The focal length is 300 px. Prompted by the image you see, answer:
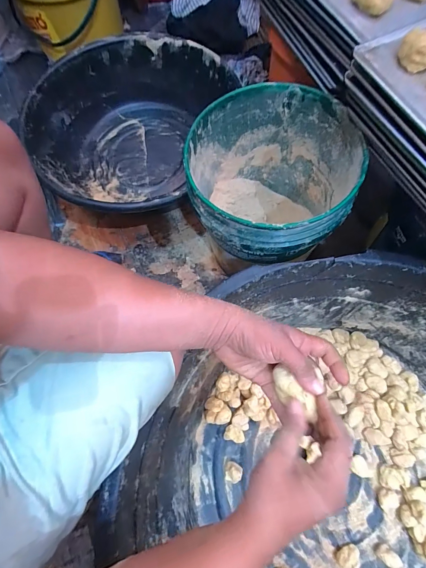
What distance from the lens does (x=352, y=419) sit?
60.4 cm

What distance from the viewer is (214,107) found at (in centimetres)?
51.3

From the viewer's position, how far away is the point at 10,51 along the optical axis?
1.01 meters

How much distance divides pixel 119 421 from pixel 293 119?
580 mm

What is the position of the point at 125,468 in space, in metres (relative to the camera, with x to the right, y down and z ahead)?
(-0.111, 0.233, 0.374)

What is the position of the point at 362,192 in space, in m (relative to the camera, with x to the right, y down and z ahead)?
(0.345, -0.212, 0.684)

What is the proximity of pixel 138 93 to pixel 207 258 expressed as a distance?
23.02 inches

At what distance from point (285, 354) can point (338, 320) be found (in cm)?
38.3

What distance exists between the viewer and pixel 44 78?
0.79 m

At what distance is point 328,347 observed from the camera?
32.5cm

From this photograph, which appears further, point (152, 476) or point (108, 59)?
point (108, 59)

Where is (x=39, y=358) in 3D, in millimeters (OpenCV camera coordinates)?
(-175, 76, 300)

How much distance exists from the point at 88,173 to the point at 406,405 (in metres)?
0.99

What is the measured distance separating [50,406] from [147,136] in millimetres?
850

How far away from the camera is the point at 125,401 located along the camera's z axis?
299 millimetres

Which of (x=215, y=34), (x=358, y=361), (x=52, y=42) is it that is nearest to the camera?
(x=358, y=361)

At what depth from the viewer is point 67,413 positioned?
28.0 cm

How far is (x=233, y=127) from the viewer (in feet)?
1.90

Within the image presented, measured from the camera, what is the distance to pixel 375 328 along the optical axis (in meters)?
0.60

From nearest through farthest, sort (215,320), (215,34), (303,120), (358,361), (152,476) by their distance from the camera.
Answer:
1. (215,320)
2. (152,476)
3. (303,120)
4. (358,361)
5. (215,34)

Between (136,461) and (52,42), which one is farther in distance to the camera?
(52,42)

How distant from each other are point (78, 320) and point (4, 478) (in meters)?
0.16
